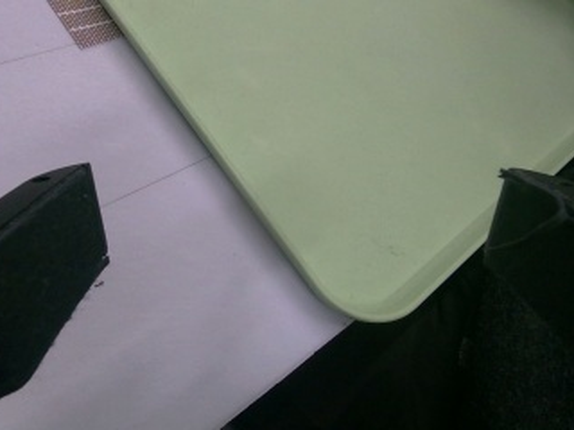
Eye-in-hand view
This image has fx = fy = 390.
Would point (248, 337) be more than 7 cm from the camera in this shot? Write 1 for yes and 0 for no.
1
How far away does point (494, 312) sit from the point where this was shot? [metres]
Around 0.254 m
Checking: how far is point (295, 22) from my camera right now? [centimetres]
Around 24.9 cm
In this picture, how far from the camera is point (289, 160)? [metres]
Around 0.206 m
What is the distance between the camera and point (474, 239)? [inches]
Around 8.4 in
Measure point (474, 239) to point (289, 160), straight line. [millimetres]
Around 108 mm
